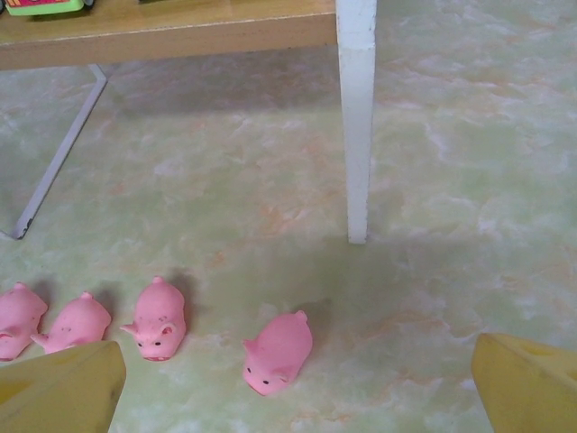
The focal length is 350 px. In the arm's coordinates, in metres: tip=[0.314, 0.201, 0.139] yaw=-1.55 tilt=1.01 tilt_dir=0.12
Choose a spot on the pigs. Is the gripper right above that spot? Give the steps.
Pigs: pixel (158, 317)
Spot straight below the gripper: (334, 400)
Offset right in the image ≈ -0.101 m
Offset up in the image ≈ 0.045 m
Image right, in the arm's axes = (cos(yaw), sin(yaw)) = (cos(-1.55), sin(-1.55)) = (0.021, -1.000)
Image up, in the arm's axes = (-sin(yaw), cos(yaw)) = (1.000, 0.021)
Move = offset right × image right + offset up × image up = -0.101 × (0.021, -1.000) + 0.045 × (1.000, 0.021) = (0.043, 0.102) m
Target = tip + move = (0.314, 0.201) + (0.043, 0.102) = (0.357, 0.303) m
Length of the move = √(0.043² + 0.102²) = 0.111 m
Lined up (within 0.02 m)? 0.111 ≥ 0.02, so no
